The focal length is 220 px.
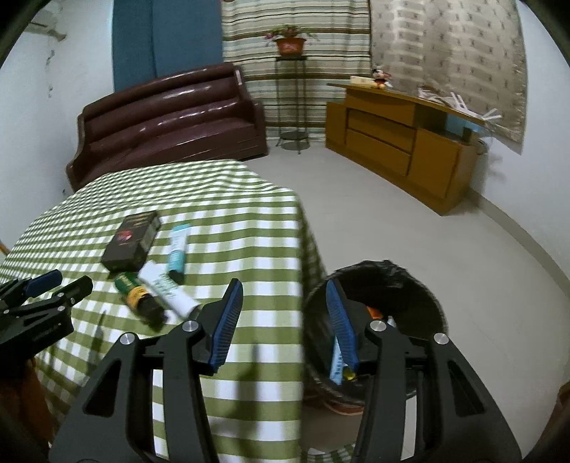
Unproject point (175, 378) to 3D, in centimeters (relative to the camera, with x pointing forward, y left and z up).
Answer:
(4.8, 3.2, -4.4)

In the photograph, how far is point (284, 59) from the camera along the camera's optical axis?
1.459 m

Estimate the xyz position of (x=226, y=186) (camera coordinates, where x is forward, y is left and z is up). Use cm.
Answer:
(33.6, 9.3, 7.0)

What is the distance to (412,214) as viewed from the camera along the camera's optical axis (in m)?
1.162

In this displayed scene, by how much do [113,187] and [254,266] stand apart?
0.464m

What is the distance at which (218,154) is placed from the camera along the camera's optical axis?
65.68 inches

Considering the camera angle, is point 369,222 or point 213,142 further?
point 213,142

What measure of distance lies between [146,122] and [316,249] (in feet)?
6.809

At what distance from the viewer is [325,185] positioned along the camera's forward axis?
144.5cm

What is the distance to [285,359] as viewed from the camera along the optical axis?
12.5cm

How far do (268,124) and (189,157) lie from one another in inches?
34.39

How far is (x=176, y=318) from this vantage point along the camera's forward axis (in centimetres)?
15.1

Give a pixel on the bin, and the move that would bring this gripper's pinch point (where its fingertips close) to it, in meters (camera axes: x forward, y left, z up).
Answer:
[420,285], offset (0.148, -0.201, -0.045)

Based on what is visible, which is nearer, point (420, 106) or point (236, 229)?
point (236, 229)

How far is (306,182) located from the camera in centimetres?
147.7

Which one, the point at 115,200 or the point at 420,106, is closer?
the point at 115,200

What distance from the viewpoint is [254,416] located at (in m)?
0.094

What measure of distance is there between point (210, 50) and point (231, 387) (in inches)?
100.26
